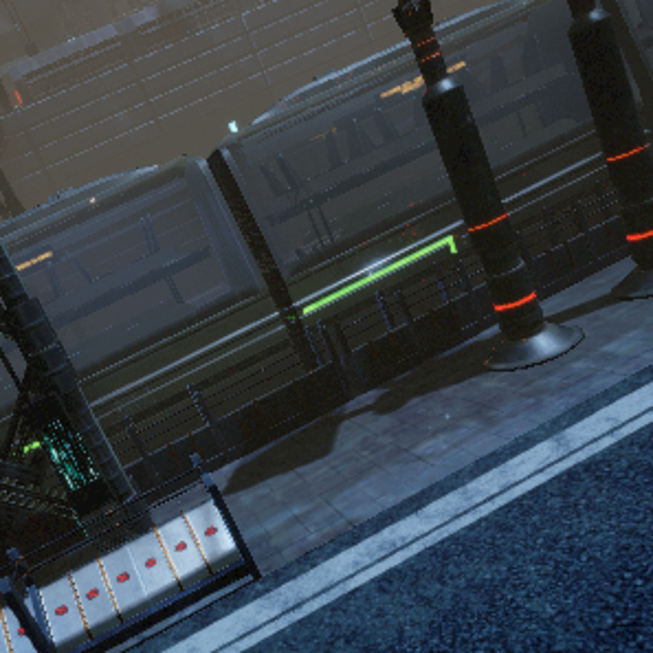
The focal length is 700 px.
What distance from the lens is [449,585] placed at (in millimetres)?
6056

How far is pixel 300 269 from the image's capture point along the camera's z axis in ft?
51.2

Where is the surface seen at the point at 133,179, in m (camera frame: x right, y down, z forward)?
(-3.59, -2.63, 12.86)

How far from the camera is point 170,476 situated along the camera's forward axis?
432 inches

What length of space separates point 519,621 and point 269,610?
8.23ft

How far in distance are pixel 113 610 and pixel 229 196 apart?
8517mm

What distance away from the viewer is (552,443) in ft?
25.7

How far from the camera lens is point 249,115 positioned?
36918 millimetres

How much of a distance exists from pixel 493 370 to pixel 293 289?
4.07 m

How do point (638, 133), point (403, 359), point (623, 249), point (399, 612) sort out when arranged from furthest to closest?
point (623, 249), point (403, 359), point (638, 133), point (399, 612)

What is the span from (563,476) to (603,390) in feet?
6.19

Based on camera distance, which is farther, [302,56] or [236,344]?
[302,56]

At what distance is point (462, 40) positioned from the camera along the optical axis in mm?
40531

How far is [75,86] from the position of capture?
3383 cm

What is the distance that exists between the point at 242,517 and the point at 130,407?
400cm

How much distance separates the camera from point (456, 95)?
9.86 meters

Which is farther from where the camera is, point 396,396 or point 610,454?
point 396,396

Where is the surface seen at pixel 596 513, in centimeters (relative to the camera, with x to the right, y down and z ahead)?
(233, 167, 631)

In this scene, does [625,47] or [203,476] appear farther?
[625,47]

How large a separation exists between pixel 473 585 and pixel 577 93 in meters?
13.1

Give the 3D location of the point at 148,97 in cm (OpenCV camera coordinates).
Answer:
(-892, -1107, 3512)

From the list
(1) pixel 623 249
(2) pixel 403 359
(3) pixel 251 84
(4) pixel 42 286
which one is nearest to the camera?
(2) pixel 403 359

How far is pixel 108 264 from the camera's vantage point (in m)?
34.8
